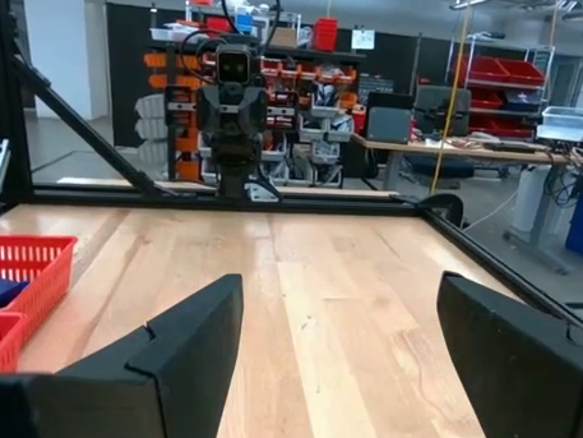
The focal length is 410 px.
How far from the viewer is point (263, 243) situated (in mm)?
617

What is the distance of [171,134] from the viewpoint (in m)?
2.603

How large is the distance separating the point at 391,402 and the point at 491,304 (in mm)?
280

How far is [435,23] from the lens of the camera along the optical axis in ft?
15.268

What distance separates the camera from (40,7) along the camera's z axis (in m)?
4.431

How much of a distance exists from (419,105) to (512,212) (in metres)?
1.603

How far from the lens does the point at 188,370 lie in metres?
0.070

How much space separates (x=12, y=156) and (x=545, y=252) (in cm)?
317.1

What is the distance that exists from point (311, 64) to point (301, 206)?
5.739ft

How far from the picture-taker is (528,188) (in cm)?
308.8

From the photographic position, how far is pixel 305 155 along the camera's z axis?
95.94 inches

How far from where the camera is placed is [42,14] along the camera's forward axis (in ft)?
14.607

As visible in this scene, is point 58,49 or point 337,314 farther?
point 58,49

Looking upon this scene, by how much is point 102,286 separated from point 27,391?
47.5 cm

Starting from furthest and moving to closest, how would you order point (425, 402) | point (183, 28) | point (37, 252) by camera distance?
point (183, 28)
point (37, 252)
point (425, 402)

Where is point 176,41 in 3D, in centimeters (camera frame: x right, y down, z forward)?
(-67.2, -104.1, 243.0)

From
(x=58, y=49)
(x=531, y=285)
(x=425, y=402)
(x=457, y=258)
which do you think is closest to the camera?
(x=425, y=402)

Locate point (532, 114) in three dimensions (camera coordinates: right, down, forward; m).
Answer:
(2.619, -1.135, 4.406)

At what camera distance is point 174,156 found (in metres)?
2.644

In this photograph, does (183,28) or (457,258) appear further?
(183,28)

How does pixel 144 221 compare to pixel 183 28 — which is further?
pixel 183 28

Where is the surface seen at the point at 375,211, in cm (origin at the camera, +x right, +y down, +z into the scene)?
(16.2, -1.5, 79.1)

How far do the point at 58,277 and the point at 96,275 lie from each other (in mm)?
82
